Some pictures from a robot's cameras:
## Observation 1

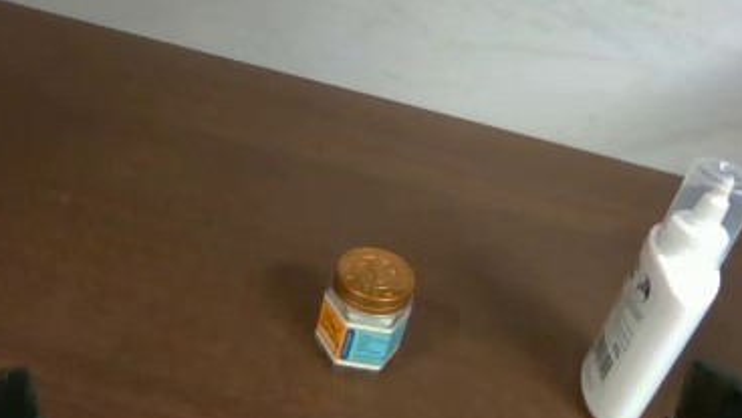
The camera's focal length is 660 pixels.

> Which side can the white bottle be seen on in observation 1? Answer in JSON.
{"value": "right"}
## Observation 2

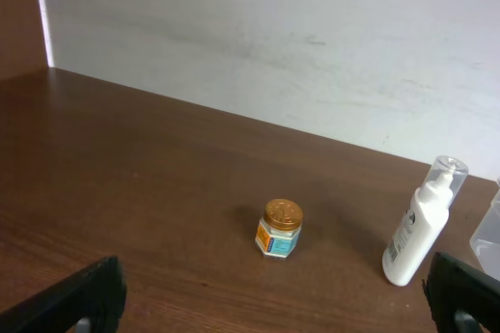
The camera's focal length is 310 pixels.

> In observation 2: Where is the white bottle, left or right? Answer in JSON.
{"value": "right"}
